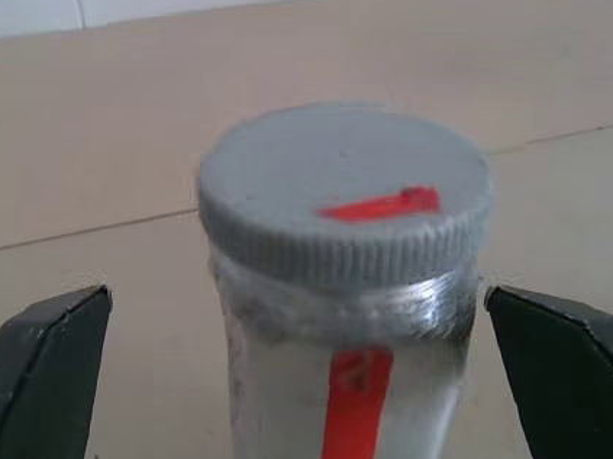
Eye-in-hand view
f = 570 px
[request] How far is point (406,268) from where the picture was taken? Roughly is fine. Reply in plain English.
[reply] Along the camera's viewing axis, point (406,268) is 81 mm out.
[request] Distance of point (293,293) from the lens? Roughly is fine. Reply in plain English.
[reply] Along the camera's viewing axis, point (293,293) is 83 mm out.
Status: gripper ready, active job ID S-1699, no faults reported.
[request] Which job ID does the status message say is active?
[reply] S-1699
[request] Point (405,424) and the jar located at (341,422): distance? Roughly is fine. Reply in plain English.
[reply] Point (405,424) and the jar located at (341,422) sit about 12 mm from each other.
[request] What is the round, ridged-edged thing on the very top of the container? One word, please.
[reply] Lid
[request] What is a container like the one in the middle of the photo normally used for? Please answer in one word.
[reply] Storage
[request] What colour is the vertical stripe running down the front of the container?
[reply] The stripe is red.
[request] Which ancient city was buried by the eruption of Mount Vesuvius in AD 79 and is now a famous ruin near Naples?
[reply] Pompeii
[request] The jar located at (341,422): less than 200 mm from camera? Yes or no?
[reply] Yes
